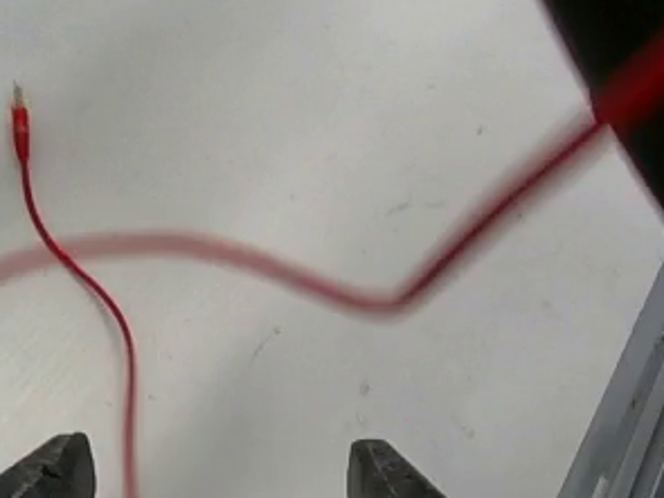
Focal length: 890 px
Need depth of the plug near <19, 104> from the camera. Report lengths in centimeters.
39.8
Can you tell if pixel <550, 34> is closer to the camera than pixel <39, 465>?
no
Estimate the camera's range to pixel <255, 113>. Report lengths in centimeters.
45.2
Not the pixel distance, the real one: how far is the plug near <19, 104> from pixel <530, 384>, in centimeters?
27.8
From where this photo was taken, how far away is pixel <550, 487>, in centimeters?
42.1
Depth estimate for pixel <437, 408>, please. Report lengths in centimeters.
41.5
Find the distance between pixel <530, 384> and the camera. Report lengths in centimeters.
44.5
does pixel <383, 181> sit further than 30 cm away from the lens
yes
